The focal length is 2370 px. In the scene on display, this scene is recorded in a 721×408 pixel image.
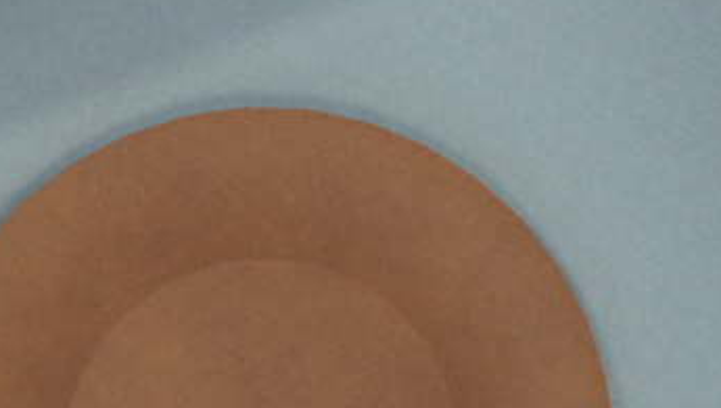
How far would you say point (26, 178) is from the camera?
65.2cm

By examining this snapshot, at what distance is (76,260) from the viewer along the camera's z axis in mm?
642

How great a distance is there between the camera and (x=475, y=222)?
65.2 centimetres

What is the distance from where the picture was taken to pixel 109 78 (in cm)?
65.4

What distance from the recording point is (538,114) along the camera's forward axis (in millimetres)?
667

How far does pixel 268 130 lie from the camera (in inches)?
25.38
